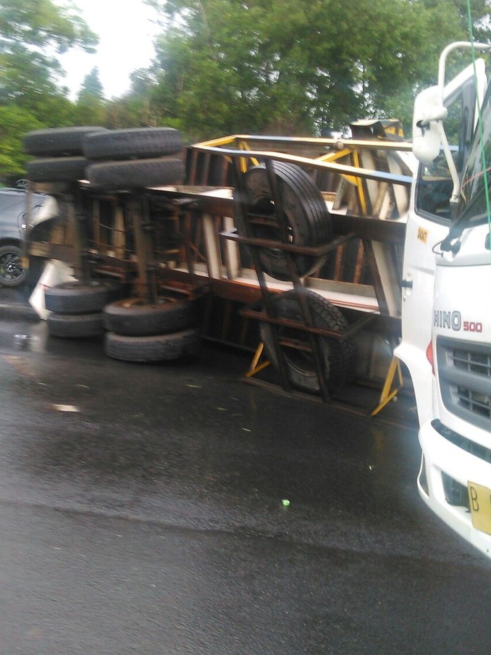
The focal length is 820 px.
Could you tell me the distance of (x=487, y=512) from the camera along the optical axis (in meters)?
3.00

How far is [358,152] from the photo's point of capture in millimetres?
8064

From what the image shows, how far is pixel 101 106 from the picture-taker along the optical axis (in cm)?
2579

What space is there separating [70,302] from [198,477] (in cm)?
443

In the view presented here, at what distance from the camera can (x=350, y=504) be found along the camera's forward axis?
5052mm

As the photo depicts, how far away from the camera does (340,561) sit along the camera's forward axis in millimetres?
4239

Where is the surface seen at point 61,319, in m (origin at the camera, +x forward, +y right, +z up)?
(9.30, -2.09, 0.09)

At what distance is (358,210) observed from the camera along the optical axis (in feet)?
24.0

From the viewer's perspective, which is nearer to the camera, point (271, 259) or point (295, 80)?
point (271, 259)

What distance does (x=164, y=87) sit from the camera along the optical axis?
22.5 m

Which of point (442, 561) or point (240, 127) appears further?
point (240, 127)

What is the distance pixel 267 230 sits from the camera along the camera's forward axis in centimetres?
690

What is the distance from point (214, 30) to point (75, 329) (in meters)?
14.6

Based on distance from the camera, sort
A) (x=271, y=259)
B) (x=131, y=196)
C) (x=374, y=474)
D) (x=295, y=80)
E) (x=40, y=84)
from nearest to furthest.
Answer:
(x=374, y=474)
(x=271, y=259)
(x=131, y=196)
(x=295, y=80)
(x=40, y=84)

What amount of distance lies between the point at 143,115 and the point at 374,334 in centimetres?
1686

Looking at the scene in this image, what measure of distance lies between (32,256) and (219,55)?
12558 mm

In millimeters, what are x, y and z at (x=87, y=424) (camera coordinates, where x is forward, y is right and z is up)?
(6240, -1199, -738)

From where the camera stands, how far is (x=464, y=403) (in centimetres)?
339

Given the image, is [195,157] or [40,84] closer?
[195,157]

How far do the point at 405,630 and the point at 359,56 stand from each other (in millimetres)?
16021

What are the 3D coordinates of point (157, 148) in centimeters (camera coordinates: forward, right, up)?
(789, -85, 172)

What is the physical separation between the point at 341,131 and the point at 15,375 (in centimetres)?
1259

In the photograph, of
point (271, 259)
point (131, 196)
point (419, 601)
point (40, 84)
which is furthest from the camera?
point (40, 84)
